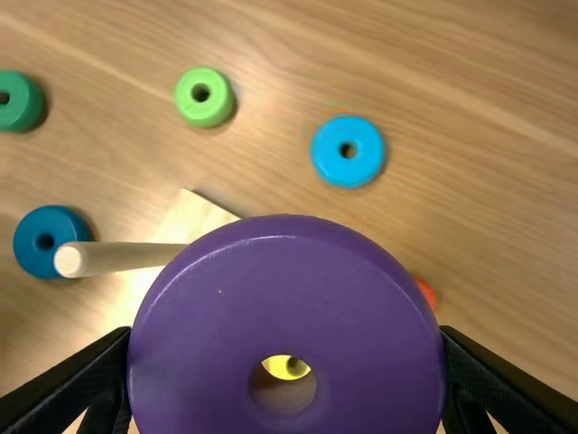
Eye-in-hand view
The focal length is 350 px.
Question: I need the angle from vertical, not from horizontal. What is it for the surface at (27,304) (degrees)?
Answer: 90 deg.

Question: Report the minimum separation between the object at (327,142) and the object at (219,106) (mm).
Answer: 76 millimeters.

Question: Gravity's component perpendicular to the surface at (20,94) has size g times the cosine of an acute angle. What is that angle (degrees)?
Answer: 1 deg.

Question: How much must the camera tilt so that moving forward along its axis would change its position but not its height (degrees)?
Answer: 85 deg.

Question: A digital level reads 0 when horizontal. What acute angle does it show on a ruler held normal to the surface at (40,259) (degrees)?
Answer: 88 deg.

